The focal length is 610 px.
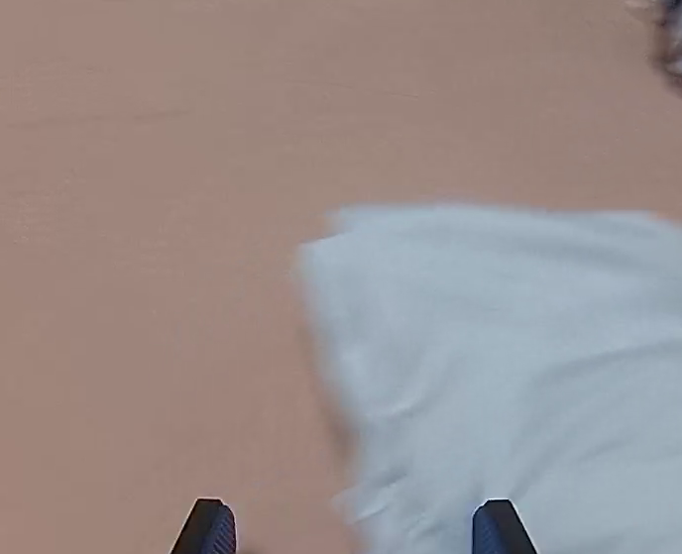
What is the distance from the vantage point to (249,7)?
29.0cm

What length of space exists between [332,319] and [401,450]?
4.2cm

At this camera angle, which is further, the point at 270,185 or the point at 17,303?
the point at 270,185

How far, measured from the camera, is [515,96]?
278 mm

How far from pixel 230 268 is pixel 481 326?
8.0cm

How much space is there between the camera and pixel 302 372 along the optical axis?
174mm

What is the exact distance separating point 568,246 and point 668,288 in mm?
40

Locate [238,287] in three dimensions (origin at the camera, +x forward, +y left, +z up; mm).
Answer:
(188, 32, -3)

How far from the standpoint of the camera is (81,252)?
0.187m

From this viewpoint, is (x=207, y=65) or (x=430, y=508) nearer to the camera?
(x=430, y=508)

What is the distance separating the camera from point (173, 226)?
19.9 centimetres

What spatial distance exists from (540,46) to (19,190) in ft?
0.902

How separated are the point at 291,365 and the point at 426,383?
4.0 cm

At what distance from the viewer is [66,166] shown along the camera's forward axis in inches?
8.19

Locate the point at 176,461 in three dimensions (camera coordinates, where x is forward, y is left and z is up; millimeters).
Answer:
(152, 44, -48)

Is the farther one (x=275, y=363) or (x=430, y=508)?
(x=275, y=363)

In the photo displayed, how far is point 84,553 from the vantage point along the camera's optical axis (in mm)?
133

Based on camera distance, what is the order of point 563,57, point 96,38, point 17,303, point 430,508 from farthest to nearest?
1. point 563,57
2. point 96,38
3. point 17,303
4. point 430,508

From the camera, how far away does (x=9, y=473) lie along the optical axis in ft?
0.462

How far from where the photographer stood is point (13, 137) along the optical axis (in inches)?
8.44

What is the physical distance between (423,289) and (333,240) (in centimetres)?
3.2

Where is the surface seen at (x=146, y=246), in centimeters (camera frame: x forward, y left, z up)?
(19.2, 6.3, 1.1)

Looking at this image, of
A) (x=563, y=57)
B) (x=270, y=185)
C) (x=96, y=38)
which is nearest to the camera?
(x=270, y=185)
